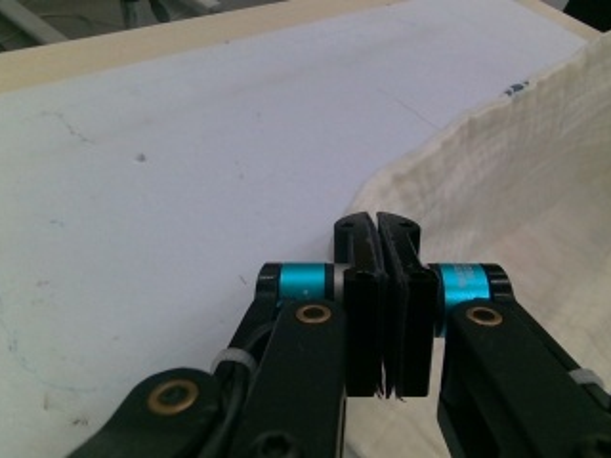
Comparing how far point (146, 176) and point (390, 350) are from the camera, the nearer is point (390, 350).
Seen from the camera, point (392, 424) lies at a depth of 171 mm.
The real-world distance between point (146, 176) and point (367, 300) is approximately 194 mm.
